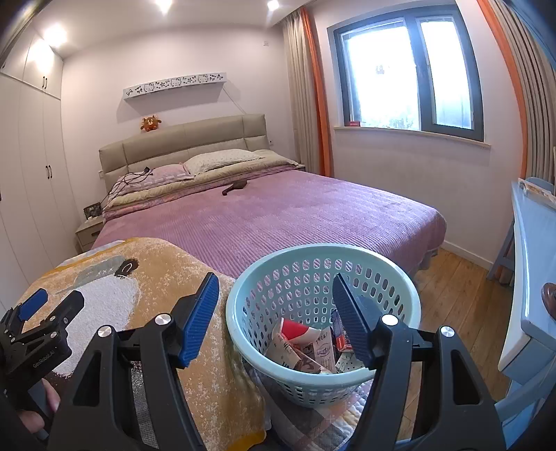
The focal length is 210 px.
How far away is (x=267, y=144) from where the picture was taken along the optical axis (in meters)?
2.40

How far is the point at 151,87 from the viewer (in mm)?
1584

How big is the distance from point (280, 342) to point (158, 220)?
1114 mm

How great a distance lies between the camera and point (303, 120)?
2.30 m

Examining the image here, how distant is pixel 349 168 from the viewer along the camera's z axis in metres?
2.12

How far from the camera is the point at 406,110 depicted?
4.682ft

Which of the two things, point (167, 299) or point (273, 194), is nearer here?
point (167, 299)

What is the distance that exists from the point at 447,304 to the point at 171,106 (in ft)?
9.60

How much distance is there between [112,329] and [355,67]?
2522mm

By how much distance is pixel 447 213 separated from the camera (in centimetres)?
129.0

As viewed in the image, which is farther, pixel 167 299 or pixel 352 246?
pixel 352 246

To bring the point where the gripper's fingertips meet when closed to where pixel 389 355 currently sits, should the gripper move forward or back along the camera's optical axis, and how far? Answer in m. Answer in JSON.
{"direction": "back", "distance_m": 0.076}

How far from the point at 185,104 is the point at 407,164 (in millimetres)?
2294

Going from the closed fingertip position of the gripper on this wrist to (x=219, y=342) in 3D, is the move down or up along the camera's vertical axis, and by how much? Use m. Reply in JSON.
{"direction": "down", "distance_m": 0.095}

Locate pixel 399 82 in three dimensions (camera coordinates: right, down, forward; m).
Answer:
(1.077, -1.280, 1.359)

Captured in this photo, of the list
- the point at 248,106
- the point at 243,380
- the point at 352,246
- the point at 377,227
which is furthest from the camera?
the point at 248,106

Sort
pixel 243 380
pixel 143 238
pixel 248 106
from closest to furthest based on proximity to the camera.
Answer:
pixel 243 380, pixel 143 238, pixel 248 106

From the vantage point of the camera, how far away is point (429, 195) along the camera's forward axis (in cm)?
140.5

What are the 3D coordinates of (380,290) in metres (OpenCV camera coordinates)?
(0.175, 0.112, 0.325)

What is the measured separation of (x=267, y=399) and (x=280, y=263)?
0.851ft

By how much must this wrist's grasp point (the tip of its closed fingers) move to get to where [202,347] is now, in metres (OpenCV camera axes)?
(-0.083, 0.095, 0.064)

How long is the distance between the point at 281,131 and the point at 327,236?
2.20m

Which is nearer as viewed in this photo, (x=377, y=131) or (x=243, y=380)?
(x=243, y=380)

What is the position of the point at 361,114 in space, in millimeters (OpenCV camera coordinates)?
(867, -1162, 1902)

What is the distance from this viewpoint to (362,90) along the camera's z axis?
1752 millimetres

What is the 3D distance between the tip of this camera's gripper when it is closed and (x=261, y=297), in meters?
0.23

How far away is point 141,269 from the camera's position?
31.8 centimetres
